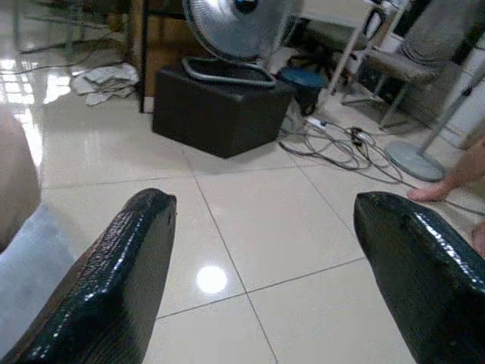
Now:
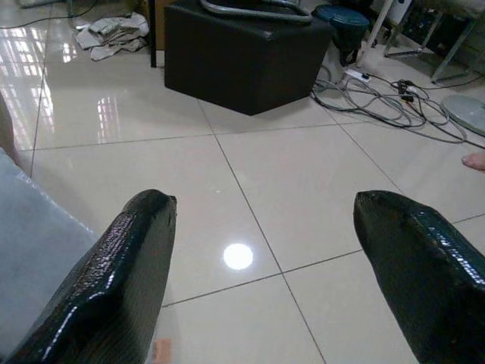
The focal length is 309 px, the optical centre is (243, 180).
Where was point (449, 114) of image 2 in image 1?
[391, 158]
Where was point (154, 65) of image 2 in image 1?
[142, 111]
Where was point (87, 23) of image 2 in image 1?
[82, 69]
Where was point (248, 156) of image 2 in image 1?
[221, 195]
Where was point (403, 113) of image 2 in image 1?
[353, 157]
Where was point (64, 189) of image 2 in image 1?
[66, 223]
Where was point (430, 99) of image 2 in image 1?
[376, 145]
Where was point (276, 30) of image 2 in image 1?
[246, 94]
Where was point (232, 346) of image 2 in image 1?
[205, 350]
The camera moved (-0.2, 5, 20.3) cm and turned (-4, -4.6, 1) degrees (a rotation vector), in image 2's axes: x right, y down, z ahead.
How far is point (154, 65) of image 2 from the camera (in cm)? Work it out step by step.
Match in image 1: (142, 111)
Lens distortion: small
Corrected for the turn = (142, 111) rotated by (4, 4.6, -1) degrees = (166, 91)
Shift in y = 91 − 65 = 26 px
Pixels from centre = 91 − 180 = -89 px
Depth = (focal length × move down − pixels from centre × move ahead) / shift = (309 × 5 − (-89) × 20.3) / 26 = (1545 − (-1806.7)) / 26 = 3351.7 / 26 = 128.9 cm
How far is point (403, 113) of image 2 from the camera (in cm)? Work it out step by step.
Match in image 1: (353, 157)
Lens distortion: small
Corrected for the turn = (353, 157) rotated by (4, 4.6, -1) degrees = (382, 132)
Shift in x = 382 − 403 = -21 px
Pixels from centre = 382 − 243 = 139 px
Depth = (focal length × move right − pixels from centre × move ahead) / shift = (309 × (-0.2) − 139 × 20.3) / (-21) = (-61.8 − 2821.7) / (-21) = -2883.5 / (-21) = 137.3 cm
